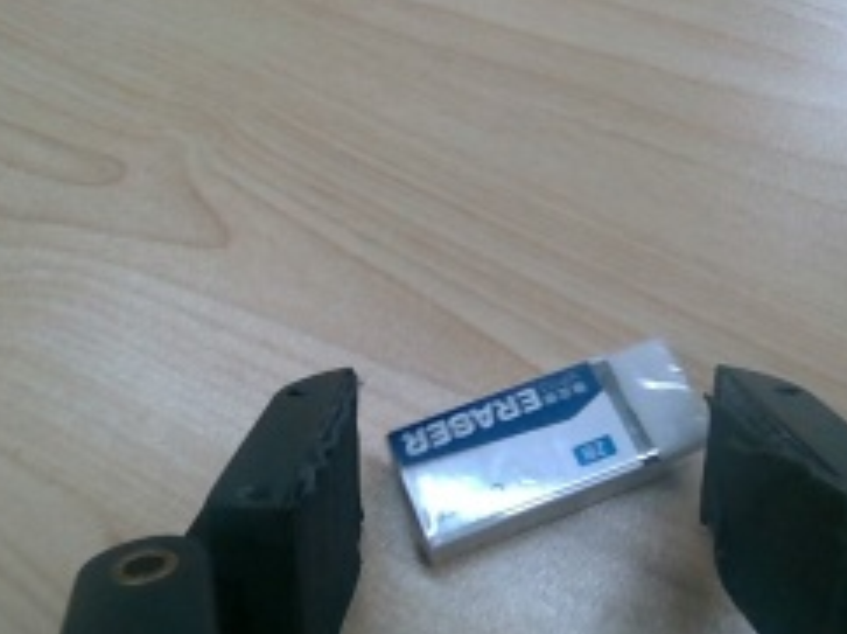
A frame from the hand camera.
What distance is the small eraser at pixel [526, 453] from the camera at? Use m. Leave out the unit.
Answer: 0.105
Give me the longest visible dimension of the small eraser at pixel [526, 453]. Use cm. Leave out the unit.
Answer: 3.9
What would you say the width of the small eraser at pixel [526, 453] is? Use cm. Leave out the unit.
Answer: 1.8
